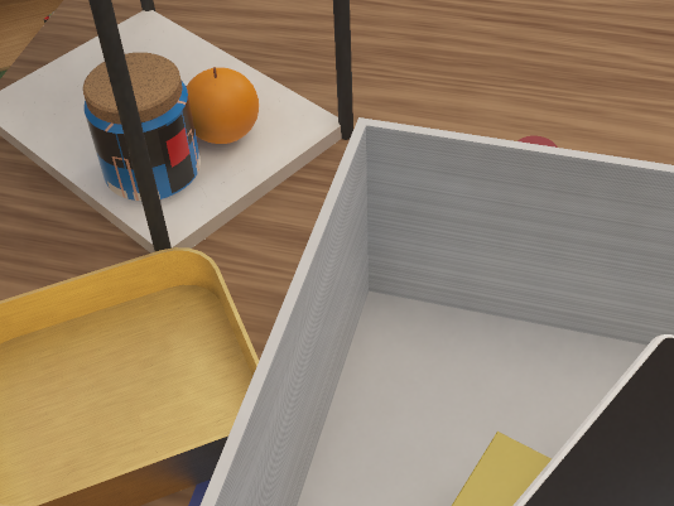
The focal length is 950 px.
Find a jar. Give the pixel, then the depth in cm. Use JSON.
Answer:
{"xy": [158, 124], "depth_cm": 73.4}

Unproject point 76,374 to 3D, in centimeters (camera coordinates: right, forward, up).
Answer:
(-19.0, 69.1, -8.8)

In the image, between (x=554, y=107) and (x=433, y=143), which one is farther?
(x=554, y=107)

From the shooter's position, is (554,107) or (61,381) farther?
(554,107)

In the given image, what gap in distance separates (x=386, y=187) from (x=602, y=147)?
0.28 metres

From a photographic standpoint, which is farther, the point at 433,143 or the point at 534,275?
the point at 534,275

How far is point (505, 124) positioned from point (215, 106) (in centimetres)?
26.6

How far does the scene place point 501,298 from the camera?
2.287 ft

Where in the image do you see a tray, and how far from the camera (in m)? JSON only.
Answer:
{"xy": [100, 391], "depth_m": 0.680}

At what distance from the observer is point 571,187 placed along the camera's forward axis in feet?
1.97

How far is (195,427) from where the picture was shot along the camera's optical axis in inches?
25.89

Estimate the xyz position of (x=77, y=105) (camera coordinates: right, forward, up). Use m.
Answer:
(-0.242, 0.882, 0.138)

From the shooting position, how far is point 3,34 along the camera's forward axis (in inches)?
99.62

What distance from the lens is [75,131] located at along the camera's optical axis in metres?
0.86

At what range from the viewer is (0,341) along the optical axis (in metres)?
0.71

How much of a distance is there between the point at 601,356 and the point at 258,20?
51.7 cm

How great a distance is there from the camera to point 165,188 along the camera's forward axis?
0.78m

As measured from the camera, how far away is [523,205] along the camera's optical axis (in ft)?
2.04

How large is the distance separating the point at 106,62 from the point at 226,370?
0.23 meters
